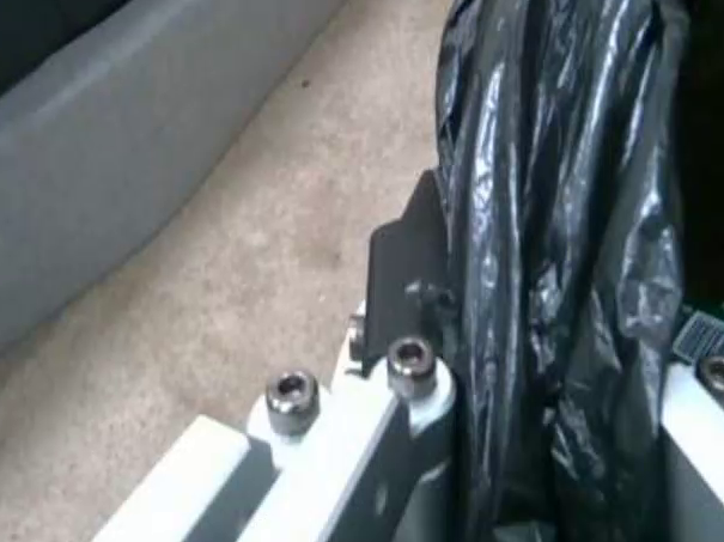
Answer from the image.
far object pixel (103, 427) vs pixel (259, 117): pixel (259, 117)
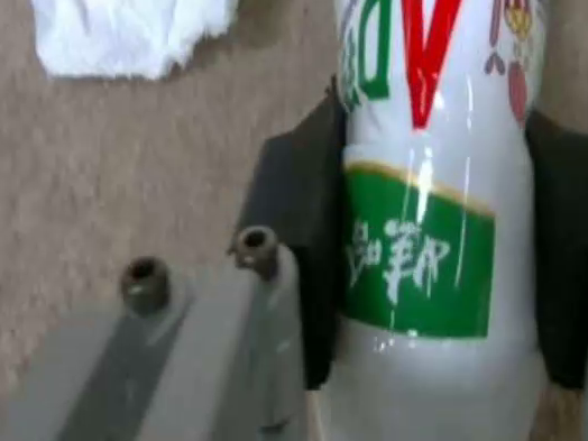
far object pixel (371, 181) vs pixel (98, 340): pixel (371, 181)
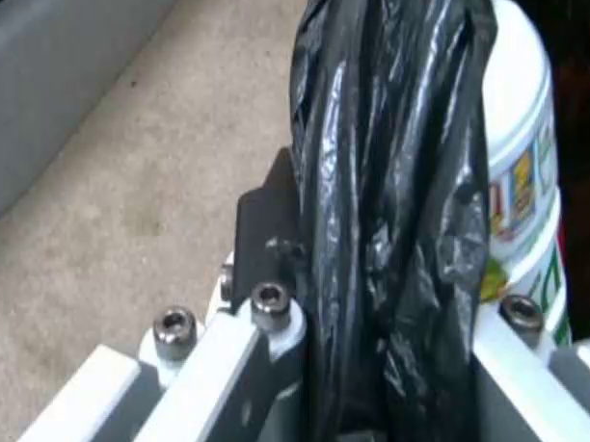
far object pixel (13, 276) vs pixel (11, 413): pixel (13, 276)
